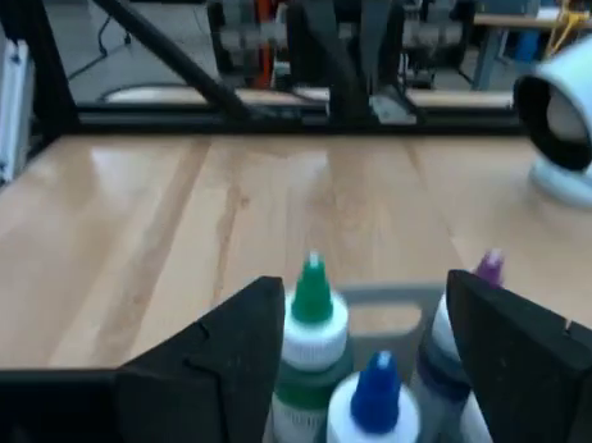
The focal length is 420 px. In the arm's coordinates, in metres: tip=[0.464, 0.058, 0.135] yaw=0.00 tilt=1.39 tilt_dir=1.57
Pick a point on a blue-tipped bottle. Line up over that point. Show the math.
Blue-tipped bottle: at (372, 405)
Going straight down, the gripper lands at: (360, 381)
Gap right in the image: about 0.002 m
Gap up in the image: about -0.012 m
Image right, in the arm's axes = (cos(yaw), sin(yaw)) = (cos(0.00), sin(0.00)) = (1.000, 0.000)
Image up, in the arm's axes = (-sin(yaw), cos(yaw)) = (0.000, 1.000)
Move = gap right * image right + gap up * image up = 0.002 * (1.000, 0.000) + (-0.012) * (0.000, 1.000) = (0.002, -0.012) m
Goal = tip + move = (0.464, 0.058) + (0.002, -0.012) = (0.466, 0.046) m
Length of the move = sqrt(0.002^2 + (-0.012)^2) = 0.012 m
Lined up before the move (within 0.02 m)? 0.012 < 0.02, so yes
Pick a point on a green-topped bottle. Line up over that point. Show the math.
Green-topped bottle: at (315, 357)
Going straight down, the gripper lands at: (360, 381)
Gap right in the image: about -0.014 m
Gap up in the image: about 0.015 m
Image right, in the arm's axes = (cos(yaw), sin(yaw)) = (cos(0.00), sin(0.00)) = (1.000, 0.000)
Image up, in the arm's axes = (-sin(yaw), cos(yaw)) = (0.000, 1.000)
Move = gap right * image right + gap up * image up = -0.014 * (1.000, 0.000) + 0.015 * (0.000, 1.000) = (-0.014, 0.015) m
Goal = tip + move = (0.464, 0.058) + (-0.014, 0.015) = (0.450, 0.073) m
Length of the move = sqrt((-0.014)^2 + 0.015^2) = 0.021 m
Lined up before the move (within 0.02 m)? 0.021 >= 0.02, so no
